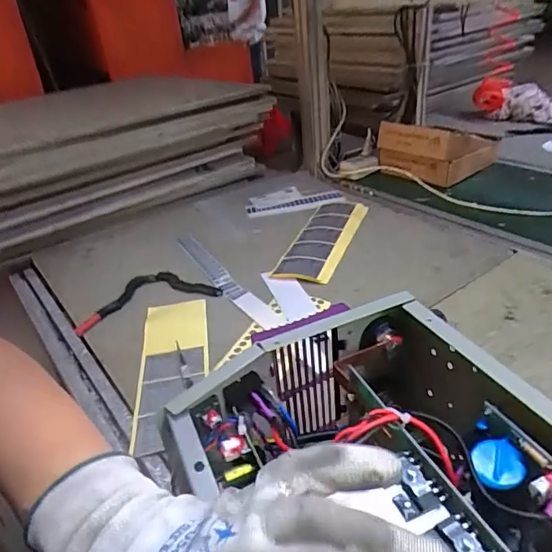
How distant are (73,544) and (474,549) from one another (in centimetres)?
19.9

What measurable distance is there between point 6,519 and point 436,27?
60.25 inches

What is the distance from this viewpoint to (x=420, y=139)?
102.5 cm

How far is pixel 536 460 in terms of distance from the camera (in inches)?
11.66

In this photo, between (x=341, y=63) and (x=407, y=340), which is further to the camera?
(x=341, y=63)

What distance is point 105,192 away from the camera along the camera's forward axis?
0.96 meters

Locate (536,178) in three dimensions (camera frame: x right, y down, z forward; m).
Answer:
(0.557, -0.208, 1.021)

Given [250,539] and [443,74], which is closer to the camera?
[250,539]

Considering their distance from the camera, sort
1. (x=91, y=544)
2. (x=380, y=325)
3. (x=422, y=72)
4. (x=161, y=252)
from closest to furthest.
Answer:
1. (x=91, y=544)
2. (x=380, y=325)
3. (x=161, y=252)
4. (x=422, y=72)

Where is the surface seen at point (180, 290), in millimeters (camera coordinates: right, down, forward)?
(-146, 22, 732)

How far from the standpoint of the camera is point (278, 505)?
7.77 inches

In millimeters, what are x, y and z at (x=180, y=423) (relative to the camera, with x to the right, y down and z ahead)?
(-66, 102, 332)

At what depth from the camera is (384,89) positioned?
1394 millimetres

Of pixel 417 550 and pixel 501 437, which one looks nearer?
pixel 417 550

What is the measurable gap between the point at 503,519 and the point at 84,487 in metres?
0.25

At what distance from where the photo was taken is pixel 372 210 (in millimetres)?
930

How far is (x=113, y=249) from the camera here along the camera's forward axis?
2.938ft

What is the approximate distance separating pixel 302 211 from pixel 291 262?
214 mm

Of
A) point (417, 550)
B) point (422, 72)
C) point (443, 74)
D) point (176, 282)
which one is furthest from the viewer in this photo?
point (443, 74)

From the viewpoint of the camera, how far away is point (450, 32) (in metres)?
1.42

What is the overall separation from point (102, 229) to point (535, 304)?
77.0cm

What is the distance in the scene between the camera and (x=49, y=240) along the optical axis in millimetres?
892

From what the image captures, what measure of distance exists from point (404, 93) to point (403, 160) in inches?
15.95
